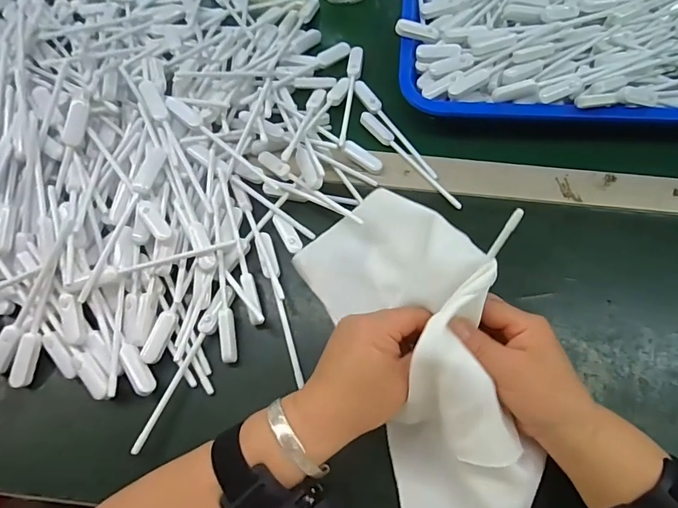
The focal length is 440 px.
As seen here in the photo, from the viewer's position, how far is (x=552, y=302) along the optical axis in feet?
1.18

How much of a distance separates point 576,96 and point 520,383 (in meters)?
0.28

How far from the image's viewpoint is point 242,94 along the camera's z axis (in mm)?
462

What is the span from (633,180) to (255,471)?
41.8cm

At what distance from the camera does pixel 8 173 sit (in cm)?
43.0

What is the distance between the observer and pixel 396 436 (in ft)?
1.10

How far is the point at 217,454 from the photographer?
0.972ft

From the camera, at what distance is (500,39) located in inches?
16.23

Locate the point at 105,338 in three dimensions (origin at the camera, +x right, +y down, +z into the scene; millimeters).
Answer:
(-187, 70, 388)

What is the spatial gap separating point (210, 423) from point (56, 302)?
0.16 metres

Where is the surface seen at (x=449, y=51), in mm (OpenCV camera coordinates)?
(111, -200, 425)

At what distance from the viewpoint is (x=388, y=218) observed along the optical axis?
1.272ft

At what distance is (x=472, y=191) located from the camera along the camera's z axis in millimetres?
409

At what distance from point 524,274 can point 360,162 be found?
19.0cm

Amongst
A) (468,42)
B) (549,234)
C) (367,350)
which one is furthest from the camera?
(468,42)

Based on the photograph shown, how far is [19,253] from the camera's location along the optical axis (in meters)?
0.42

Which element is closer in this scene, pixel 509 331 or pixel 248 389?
pixel 509 331

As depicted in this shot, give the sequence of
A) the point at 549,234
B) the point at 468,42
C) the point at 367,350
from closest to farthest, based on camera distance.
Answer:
the point at 367,350 < the point at 549,234 < the point at 468,42

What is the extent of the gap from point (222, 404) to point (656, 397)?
362 millimetres

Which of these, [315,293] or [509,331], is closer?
[509,331]

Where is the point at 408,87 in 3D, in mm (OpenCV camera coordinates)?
(71, -164, 427)

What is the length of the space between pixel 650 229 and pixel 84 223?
51.4 cm
